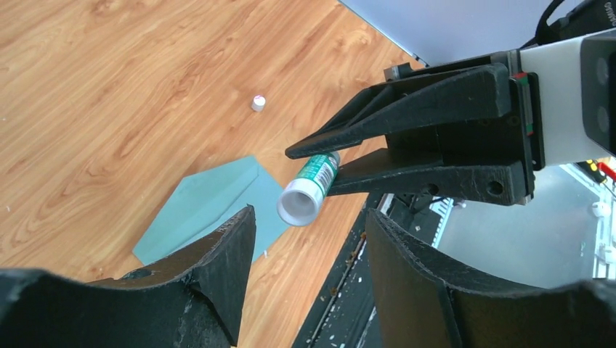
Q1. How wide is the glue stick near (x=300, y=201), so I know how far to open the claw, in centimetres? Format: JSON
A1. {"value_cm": 1.7}

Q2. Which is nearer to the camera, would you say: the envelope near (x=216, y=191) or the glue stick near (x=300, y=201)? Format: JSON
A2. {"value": "glue stick"}

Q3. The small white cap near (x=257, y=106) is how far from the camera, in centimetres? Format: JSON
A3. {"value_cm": 53.8}

